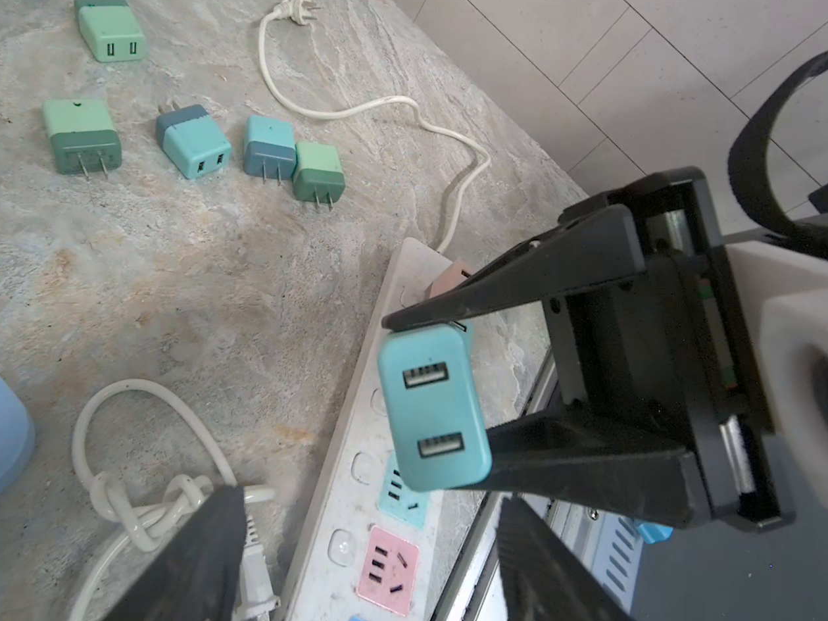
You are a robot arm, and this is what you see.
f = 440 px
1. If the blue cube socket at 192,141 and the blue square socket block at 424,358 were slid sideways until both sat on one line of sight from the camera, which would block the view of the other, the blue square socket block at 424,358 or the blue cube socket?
the blue square socket block
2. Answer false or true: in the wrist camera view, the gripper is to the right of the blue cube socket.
true
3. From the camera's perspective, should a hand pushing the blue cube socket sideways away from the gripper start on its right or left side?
right
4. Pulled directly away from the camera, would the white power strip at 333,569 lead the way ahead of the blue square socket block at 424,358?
yes
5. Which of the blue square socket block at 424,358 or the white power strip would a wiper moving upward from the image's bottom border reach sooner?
the white power strip
